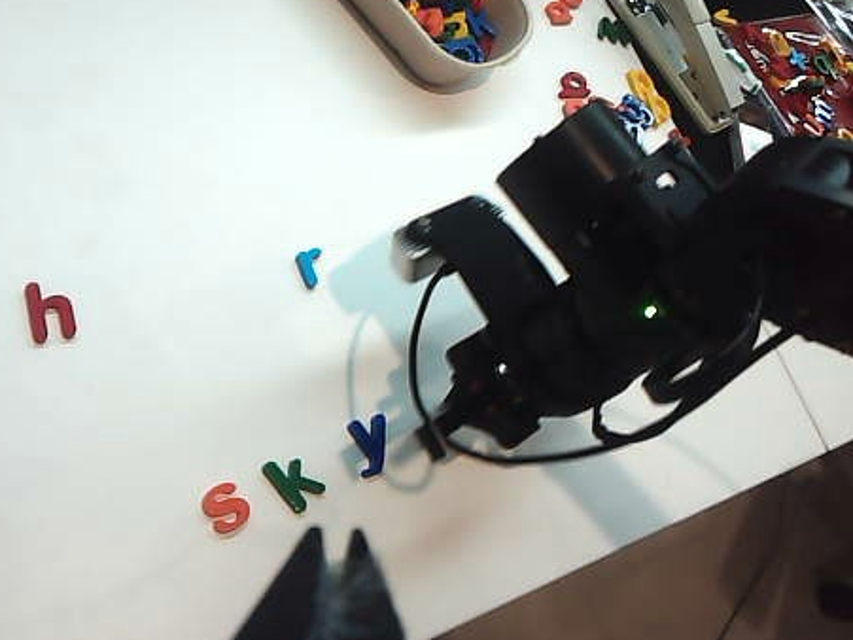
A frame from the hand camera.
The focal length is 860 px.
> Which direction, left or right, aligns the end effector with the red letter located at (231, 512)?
Confirmed: left.
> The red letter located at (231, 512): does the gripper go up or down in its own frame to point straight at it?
Move down.
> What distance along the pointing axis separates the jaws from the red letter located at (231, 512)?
About 24.5 cm, forward only.
